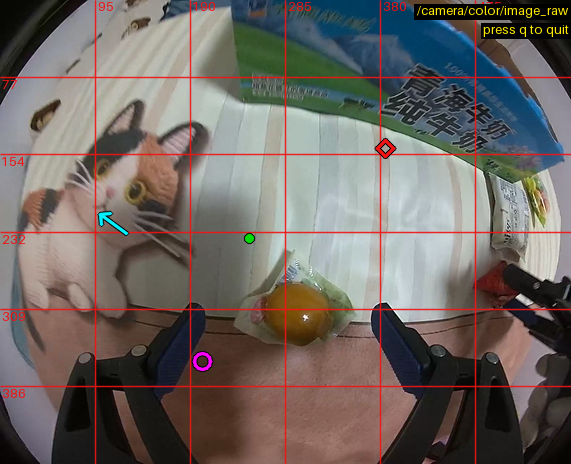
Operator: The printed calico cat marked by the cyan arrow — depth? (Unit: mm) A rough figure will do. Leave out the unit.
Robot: 184
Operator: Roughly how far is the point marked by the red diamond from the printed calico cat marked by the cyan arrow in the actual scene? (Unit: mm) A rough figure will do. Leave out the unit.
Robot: 344
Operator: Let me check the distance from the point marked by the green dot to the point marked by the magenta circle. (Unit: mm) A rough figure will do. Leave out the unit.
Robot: 133
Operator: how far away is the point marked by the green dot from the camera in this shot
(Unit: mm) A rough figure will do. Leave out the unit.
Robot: 201
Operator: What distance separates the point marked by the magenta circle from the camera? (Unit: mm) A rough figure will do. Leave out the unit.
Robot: 183
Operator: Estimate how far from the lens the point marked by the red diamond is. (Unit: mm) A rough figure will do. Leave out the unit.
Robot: 220
